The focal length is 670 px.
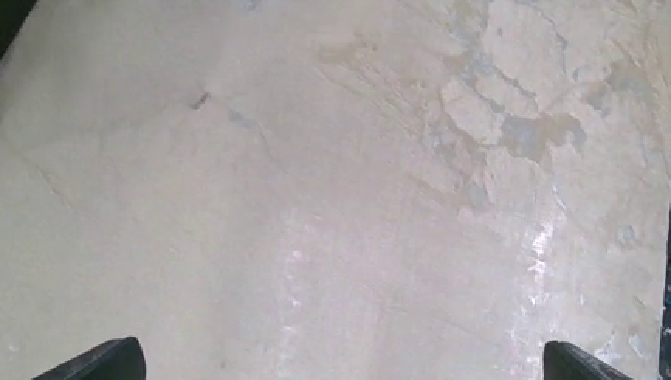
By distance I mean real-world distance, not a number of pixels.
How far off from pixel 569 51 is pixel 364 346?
8.27 inches

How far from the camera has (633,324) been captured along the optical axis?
12.80 inches

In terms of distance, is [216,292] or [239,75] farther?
[239,75]

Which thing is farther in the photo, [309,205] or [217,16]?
[217,16]

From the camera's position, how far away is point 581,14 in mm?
399

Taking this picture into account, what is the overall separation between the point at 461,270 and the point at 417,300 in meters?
0.03

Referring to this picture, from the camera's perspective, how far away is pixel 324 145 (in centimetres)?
35.4

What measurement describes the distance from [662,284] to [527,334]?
0.08 meters

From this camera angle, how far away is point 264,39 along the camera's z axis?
377mm

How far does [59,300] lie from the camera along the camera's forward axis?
1.028 feet

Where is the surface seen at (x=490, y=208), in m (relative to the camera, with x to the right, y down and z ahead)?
(0.081, 0.010, 0.346)

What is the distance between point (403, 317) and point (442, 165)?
8.5 cm

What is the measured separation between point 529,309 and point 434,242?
5.8cm

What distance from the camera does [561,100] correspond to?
1.228ft

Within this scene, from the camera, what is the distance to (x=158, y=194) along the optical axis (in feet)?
1.11

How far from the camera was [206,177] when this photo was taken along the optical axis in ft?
1.12

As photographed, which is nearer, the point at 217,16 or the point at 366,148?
the point at 366,148

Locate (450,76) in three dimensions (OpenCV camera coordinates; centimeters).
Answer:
(6.4, -6.2, 37.6)

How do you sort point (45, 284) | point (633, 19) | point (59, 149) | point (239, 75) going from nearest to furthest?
point (45, 284) → point (59, 149) → point (239, 75) → point (633, 19)

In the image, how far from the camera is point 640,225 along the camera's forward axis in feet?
1.14

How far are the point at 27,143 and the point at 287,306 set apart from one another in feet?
0.51

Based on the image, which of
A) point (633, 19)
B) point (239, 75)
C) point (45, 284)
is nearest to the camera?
point (45, 284)

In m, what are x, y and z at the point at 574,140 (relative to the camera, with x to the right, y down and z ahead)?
(0.132, -0.027, 0.365)
